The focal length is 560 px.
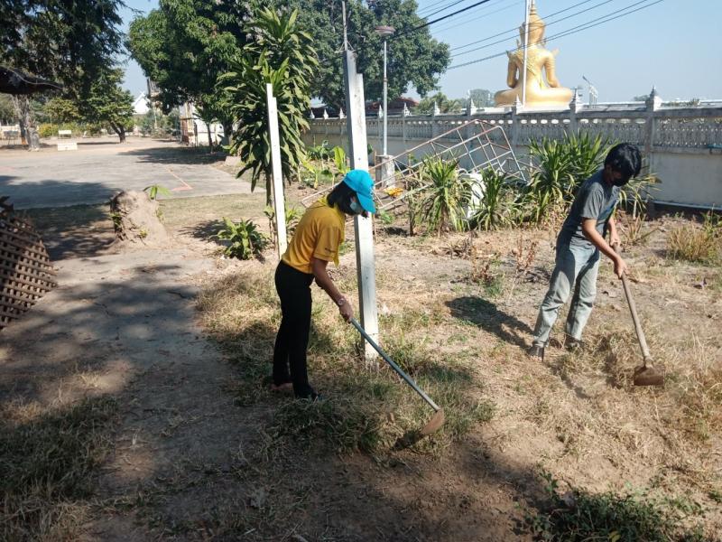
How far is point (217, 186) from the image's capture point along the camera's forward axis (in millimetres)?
17297

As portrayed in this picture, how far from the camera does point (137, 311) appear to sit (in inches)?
230

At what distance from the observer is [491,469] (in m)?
3.15

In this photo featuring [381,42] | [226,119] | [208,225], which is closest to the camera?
[208,225]

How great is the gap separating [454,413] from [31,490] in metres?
2.37

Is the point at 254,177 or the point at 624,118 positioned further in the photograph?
the point at 624,118

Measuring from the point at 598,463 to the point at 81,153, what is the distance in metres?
38.9

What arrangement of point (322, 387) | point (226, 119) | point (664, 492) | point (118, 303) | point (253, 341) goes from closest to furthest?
point (664, 492) → point (322, 387) → point (253, 341) → point (118, 303) → point (226, 119)

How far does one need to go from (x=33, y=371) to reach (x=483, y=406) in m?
3.47

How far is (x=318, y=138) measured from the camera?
30.4m

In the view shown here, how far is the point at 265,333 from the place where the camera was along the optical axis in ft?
16.2

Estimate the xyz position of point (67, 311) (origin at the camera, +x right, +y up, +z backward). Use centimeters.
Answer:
(-307, -42, -582)

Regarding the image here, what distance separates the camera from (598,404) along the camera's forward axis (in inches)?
149

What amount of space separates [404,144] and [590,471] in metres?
18.5

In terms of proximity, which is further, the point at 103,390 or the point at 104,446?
the point at 103,390

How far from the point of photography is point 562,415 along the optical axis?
3.62 metres

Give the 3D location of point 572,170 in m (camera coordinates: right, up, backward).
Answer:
(3.52, 1.67, -9.26)

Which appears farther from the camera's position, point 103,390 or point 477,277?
point 477,277

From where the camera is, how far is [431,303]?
229 inches

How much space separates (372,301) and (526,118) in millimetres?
10541

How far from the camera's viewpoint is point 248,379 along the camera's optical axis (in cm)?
414

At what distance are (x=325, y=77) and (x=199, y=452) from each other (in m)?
40.1

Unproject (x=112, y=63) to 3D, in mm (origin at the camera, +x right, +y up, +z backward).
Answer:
(-4480, 3732, -10023)
